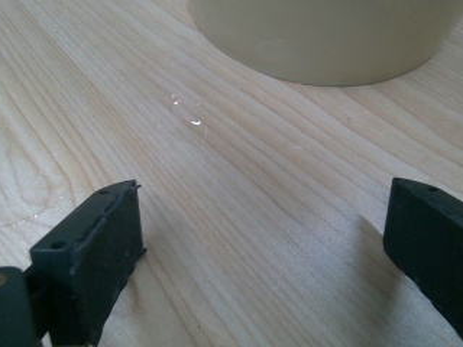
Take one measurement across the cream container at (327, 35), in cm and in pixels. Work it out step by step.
Actual size ≈ 9.9 cm
Opposite edges: (213, 43), (442, 43)
Apparent size = 442 − 213 = 229 px
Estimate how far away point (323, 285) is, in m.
0.096
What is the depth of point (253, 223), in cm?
10.6
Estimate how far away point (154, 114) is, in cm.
12.8
